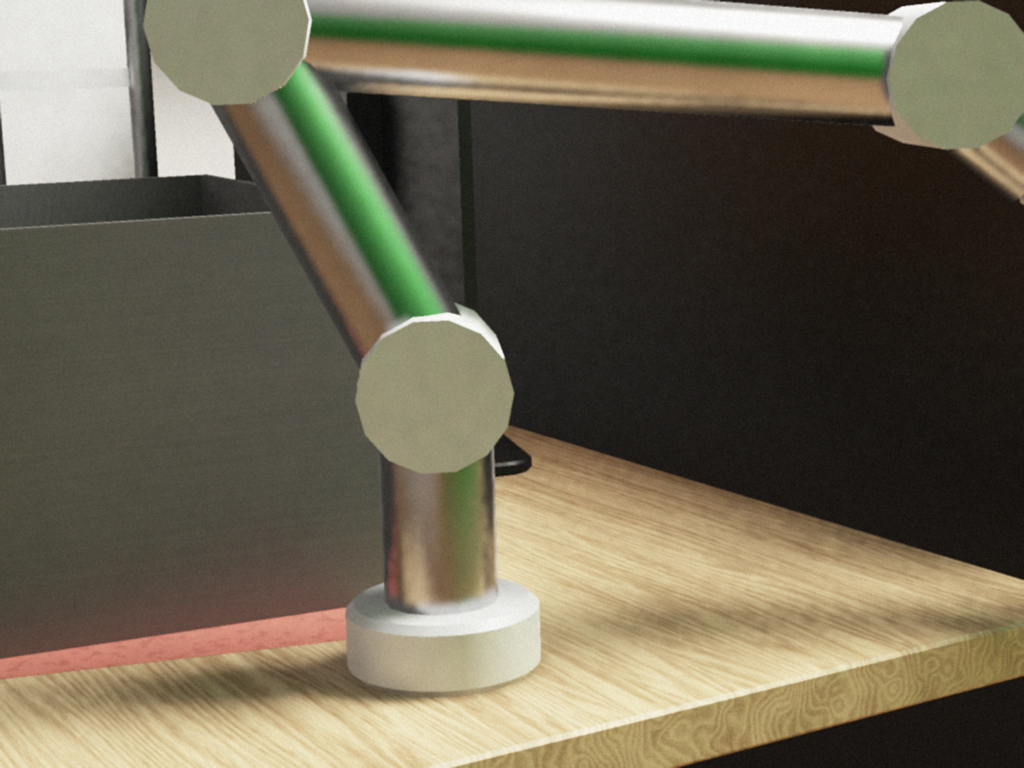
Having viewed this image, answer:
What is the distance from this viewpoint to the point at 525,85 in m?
0.87

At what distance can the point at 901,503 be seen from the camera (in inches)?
51.32

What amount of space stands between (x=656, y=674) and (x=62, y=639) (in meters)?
0.31

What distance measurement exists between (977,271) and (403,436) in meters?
0.52

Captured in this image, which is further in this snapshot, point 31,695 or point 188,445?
point 188,445

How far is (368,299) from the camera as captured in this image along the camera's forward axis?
852 mm

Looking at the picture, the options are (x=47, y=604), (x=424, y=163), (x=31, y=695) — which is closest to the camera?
(x=31, y=695)

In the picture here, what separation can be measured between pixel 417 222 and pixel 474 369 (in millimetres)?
412

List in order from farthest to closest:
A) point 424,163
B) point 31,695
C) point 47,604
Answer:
point 424,163
point 47,604
point 31,695

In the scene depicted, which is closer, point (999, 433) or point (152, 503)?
point (152, 503)

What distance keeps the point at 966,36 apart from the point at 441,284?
0.28m

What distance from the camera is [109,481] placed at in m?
0.95

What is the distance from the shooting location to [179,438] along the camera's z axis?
3.170 feet

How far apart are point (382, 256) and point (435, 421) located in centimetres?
8.0

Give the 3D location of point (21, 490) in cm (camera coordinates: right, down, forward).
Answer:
(-25.0, 5.4, 93.8)

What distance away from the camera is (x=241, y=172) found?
2300 mm

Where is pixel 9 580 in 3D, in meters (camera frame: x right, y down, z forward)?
(-0.257, 0.101, 0.942)

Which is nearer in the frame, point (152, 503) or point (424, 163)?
point (152, 503)

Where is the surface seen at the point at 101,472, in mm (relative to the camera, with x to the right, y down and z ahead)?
(-212, 46, 953)

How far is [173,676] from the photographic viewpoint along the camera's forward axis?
35.88 inches

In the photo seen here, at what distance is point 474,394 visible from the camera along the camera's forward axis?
0.85 m

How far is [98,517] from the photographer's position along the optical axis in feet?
3.13

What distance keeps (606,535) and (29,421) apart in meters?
0.38
